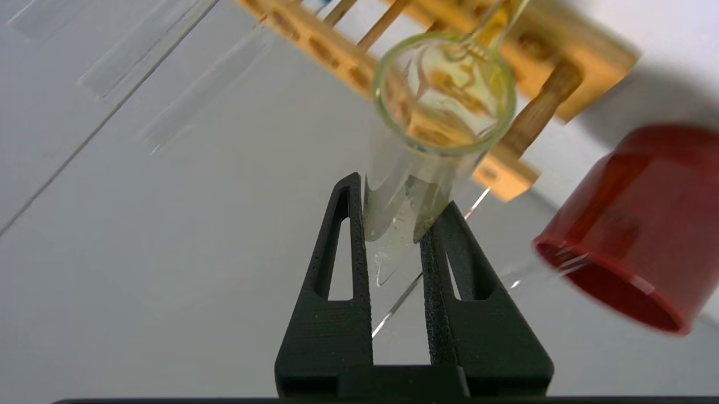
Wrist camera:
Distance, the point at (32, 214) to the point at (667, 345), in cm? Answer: 70.2
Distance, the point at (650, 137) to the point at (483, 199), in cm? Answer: 20.2
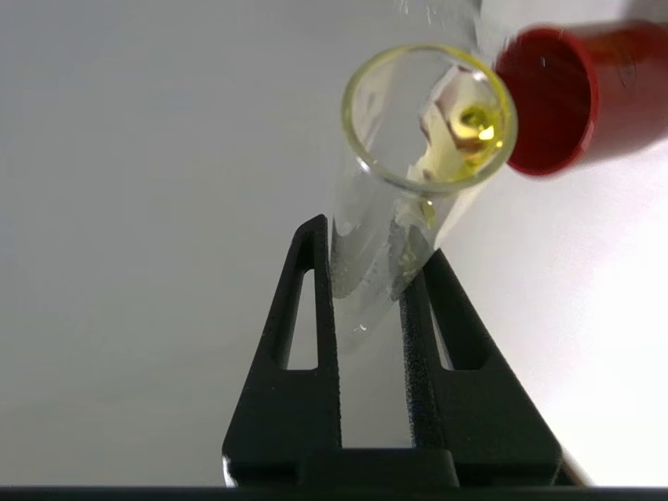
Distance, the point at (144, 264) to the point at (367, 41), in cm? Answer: 29.2
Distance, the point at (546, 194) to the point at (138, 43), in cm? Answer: 34.2
